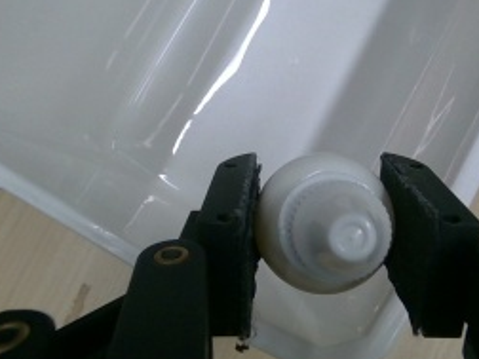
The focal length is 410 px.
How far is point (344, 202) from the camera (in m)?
0.082
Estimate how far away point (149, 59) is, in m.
0.261
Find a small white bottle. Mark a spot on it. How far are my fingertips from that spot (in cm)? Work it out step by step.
Where the fingertips would meet: at (318, 187), depth ≈ 11.4 cm
Small white bottle: at (324, 215), depth ≈ 8.2 cm
Ahead = object depth - fingertip depth = 8.2 - 11.4 = -3.2 cm
Right of the fingertips ≈ -0.2 cm
Down from the fingertips ≈ 0.4 cm
Distance = sqrt(ahead^2 + right^2 + down^2) = sqrt((-3.2)^2 + (-0.2)^2 + 0.4^2) = 3.2 cm
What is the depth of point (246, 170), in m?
0.098
